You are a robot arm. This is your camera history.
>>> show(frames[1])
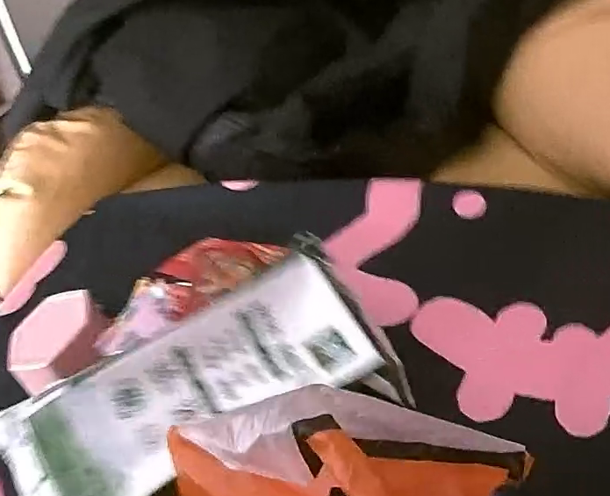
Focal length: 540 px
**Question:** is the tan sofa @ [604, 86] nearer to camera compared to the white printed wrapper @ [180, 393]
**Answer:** no

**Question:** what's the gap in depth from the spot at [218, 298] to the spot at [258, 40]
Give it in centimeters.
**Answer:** roughly 25.4 cm

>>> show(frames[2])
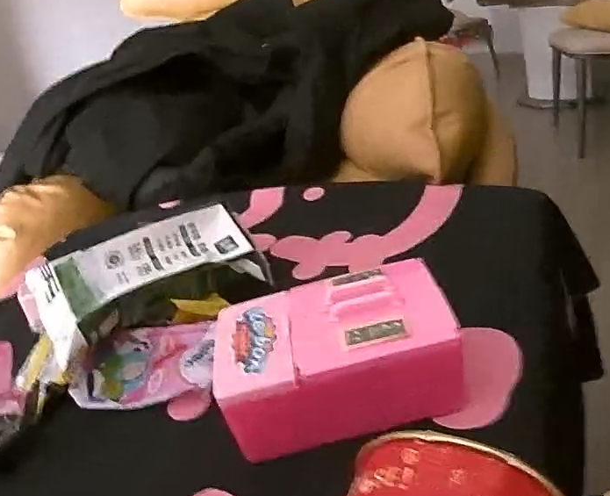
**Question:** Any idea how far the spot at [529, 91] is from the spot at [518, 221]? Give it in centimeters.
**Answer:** roughly 253.3 cm

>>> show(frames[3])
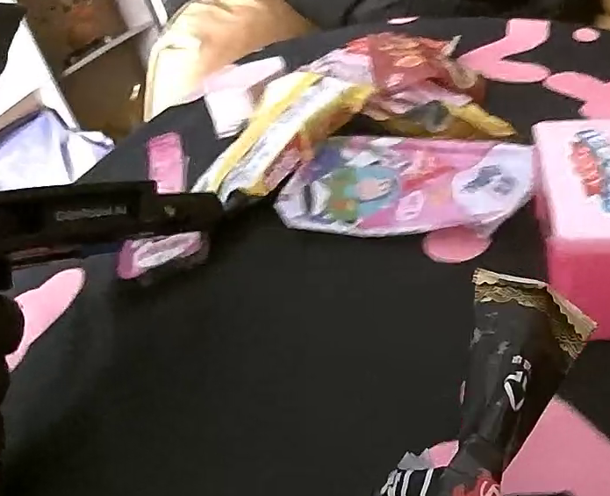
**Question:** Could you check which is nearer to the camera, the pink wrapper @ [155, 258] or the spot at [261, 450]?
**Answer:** the spot at [261, 450]

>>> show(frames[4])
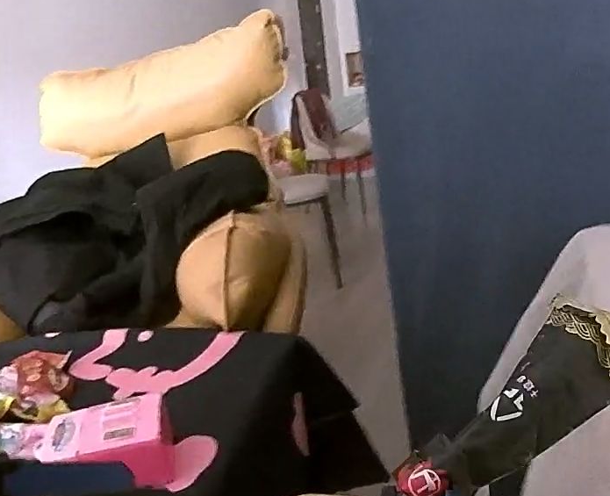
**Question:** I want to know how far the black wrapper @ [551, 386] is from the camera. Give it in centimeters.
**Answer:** roughly 11.1 cm

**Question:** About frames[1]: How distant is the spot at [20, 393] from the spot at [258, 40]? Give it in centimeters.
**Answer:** roughly 34.2 cm

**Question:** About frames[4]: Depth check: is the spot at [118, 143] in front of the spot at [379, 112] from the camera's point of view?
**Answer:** no

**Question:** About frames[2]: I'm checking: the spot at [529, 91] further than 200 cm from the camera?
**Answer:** yes

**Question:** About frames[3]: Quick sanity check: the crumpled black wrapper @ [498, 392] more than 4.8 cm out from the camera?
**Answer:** yes

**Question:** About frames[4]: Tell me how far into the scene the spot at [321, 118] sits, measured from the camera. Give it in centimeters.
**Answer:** roughly 370.0 cm

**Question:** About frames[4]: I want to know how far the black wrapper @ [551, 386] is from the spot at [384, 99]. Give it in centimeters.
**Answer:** roughly 35.9 cm

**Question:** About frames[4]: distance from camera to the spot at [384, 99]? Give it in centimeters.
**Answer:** roughly 43.5 cm

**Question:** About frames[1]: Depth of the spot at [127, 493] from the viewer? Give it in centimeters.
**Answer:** roughly 16.7 cm

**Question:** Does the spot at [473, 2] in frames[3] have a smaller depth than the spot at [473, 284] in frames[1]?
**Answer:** no

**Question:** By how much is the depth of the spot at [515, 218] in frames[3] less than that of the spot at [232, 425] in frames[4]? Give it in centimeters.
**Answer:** 25.4 cm

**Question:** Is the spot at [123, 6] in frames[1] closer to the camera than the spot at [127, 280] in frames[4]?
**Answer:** yes

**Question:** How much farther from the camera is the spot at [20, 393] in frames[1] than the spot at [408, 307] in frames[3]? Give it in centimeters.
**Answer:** 11.1 cm

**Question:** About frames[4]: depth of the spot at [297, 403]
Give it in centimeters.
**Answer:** roughly 56.8 cm

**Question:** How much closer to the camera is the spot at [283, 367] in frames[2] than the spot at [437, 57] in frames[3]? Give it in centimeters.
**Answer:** 8.8 cm

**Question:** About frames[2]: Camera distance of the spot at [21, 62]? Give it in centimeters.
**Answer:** roughly 205.7 cm

